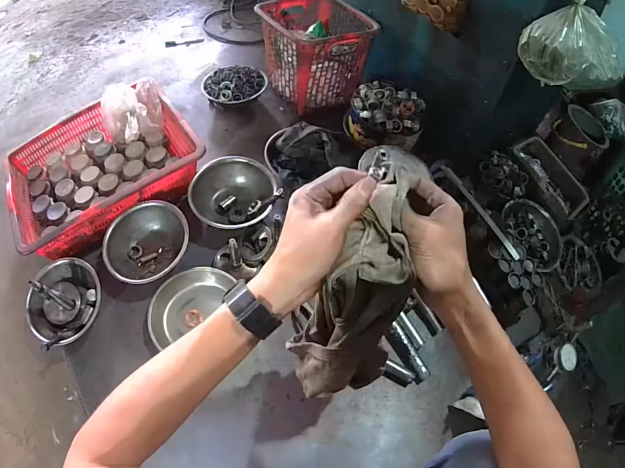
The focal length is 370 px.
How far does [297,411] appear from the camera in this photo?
24.54 inches

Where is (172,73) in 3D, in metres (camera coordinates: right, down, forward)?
(-0.455, -0.564, 1.100)

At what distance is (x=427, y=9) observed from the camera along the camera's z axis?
2.209 ft

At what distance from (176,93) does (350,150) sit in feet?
1.921

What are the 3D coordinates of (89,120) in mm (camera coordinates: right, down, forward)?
(-571, -316, 799)

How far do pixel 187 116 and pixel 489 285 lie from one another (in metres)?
0.917

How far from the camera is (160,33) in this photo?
1.227 meters

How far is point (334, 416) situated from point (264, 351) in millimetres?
189

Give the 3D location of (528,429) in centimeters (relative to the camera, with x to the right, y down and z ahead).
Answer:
(19.3, 15.8, 23.8)

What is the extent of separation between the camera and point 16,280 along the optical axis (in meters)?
0.659

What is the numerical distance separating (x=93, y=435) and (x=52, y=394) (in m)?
0.537

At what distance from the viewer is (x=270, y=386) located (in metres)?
0.639

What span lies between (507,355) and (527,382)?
0.032 m

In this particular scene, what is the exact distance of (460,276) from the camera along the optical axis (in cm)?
28.5

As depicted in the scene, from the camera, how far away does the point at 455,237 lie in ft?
0.976

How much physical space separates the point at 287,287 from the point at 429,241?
12.2cm

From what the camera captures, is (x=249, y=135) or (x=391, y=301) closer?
(x=391, y=301)

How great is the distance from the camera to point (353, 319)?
35.3 centimetres

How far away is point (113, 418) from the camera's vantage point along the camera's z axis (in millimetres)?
238
